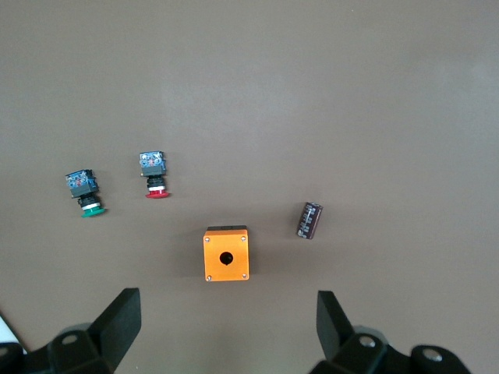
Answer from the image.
Question: The orange box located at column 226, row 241 is to the right of the end effector, true?
(1) No
(2) Yes
Answer: (1) No

Question: How far does the hand need to go straight ahead to be even with the orange box?
(1) 321 millimetres
(2) 685 millimetres
Answer: (1) 321 millimetres

